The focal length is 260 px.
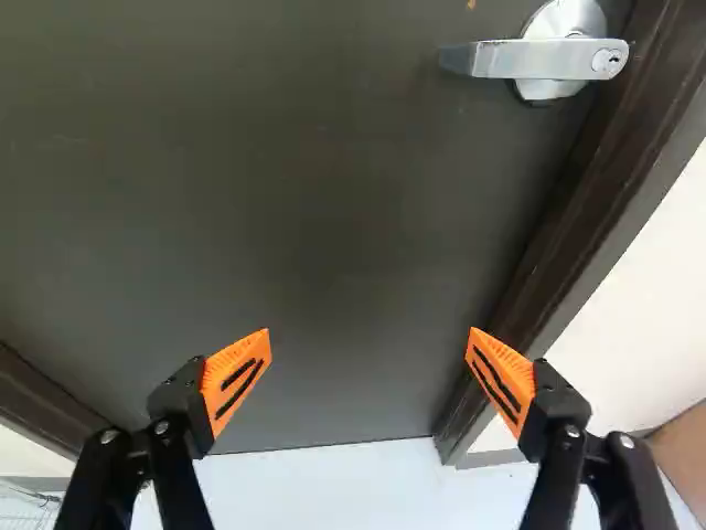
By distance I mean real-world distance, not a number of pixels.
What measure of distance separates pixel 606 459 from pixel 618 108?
12.46 inches

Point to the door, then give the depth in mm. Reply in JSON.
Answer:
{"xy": [275, 198], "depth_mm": 316}

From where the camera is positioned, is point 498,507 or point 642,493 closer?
point 642,493

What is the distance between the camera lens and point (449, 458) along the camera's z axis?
2.507 ft

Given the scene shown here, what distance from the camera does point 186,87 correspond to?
24.0 centimetres

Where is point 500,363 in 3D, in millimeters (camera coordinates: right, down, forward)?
(74, 47, 141)

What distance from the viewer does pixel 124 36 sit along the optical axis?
212mm

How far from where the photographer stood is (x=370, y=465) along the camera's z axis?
86.5cm

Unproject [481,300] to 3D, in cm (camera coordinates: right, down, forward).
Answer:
(21.0, 4.3, 46.6)

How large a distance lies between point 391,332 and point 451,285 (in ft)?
0.493

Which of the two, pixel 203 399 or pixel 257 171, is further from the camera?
pixel 257 171

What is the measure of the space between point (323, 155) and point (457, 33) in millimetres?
163

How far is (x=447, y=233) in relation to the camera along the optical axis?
36.9cm

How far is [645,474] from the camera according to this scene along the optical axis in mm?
86

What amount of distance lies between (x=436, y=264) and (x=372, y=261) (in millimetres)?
100

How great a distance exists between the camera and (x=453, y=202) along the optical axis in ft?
1.109

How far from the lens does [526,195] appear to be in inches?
13.40

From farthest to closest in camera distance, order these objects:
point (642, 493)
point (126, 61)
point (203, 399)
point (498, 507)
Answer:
1. point (498, 507)
2. point (126, 61)
3. point (203, 399)
4. point (642, 493)
